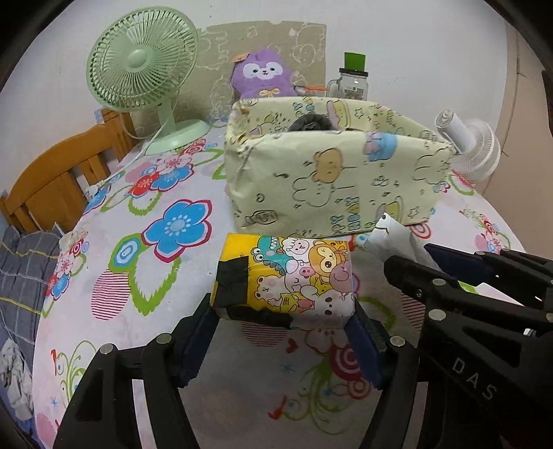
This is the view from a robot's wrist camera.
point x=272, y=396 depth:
0.106 m
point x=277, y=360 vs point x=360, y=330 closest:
point x=360, y=330
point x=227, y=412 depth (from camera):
0.098 m
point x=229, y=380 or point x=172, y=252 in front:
point x=229, y=380
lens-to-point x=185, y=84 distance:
0.404 m
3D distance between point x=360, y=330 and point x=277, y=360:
0.066 m
